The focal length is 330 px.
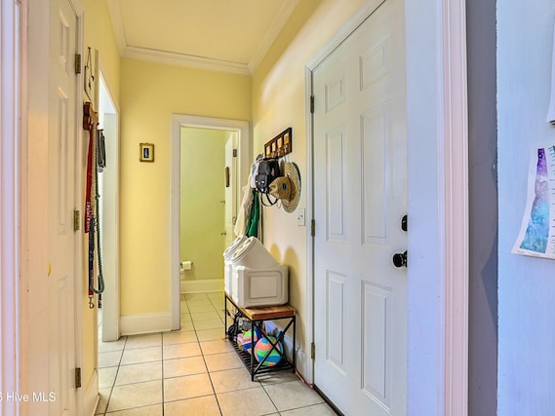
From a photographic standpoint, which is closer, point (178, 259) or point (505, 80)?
point (505, 80)

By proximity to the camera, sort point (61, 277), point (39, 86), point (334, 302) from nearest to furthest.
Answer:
point (39, 86), point (61, 277), point (334, 302)

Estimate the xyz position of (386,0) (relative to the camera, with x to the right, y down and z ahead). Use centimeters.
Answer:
(48, -91, 145)

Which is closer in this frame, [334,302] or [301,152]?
[334,302]

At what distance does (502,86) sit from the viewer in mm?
681

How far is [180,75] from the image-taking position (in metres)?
3.43

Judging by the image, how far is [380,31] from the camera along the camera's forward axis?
1507mm

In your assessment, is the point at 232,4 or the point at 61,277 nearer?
the point at 61,277

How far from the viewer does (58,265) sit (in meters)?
1.37

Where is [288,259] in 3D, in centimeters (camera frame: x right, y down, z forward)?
(9, 41, 261)

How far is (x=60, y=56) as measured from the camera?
1397 millimetres

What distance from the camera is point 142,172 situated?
3280 mm

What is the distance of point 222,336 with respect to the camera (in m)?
3.15

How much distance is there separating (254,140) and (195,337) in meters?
2.06

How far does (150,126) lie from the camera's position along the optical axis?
3297mm

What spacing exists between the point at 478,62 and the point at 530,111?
0.21 m

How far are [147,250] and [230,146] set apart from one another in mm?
1547

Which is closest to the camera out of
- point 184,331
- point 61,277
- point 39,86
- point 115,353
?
point 39,86

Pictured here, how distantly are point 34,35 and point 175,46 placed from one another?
2.69 m

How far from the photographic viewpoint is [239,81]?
11.9 ft

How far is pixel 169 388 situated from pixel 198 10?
2.79 metres

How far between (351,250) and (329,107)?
0.87 m

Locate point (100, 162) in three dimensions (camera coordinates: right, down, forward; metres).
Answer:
(-1.12, -0.29, 2.11)
